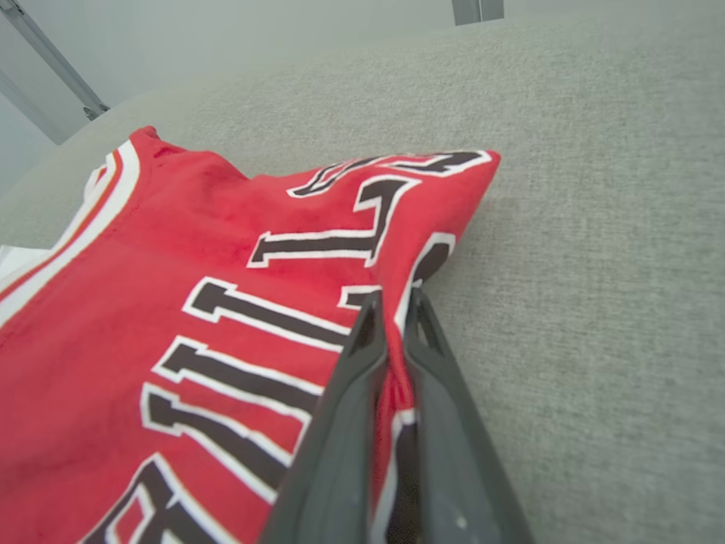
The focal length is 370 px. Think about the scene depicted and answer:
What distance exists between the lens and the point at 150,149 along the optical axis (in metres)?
0.189

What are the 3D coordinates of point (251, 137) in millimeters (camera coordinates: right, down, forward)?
(-72, -87, 242)

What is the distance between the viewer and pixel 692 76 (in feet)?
0.488

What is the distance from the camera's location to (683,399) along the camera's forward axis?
0.084 m

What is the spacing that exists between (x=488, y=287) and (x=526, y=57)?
0.517 feet

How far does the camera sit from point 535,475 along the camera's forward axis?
0.285 feet

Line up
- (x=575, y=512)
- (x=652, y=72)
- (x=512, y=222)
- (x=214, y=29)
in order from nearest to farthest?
(x=575, y=512) → (x=512, y=222) → (x=652, y=72) → (x=214, y=29)

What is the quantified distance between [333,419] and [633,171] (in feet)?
0.439

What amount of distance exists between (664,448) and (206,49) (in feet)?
3.052

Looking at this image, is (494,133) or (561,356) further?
(494,133)

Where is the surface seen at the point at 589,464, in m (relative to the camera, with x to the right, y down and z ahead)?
(0.053, 0.045, 0.084)

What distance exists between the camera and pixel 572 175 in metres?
0.135

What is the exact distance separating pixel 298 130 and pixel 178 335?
14.9 centimetres

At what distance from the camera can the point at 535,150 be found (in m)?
0.149

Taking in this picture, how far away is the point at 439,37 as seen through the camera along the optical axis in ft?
0.837

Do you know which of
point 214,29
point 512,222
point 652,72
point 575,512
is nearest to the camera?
point 575,512

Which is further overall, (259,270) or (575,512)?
(259,270)

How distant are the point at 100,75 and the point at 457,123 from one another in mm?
1127

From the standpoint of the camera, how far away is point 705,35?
166 mm

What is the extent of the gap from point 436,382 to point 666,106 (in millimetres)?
156

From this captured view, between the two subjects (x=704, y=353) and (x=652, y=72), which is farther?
(x=652, y=72)

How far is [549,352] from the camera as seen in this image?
3.98 inches

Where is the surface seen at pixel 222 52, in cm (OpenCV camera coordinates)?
(-28.3, -44.3, 75.6)
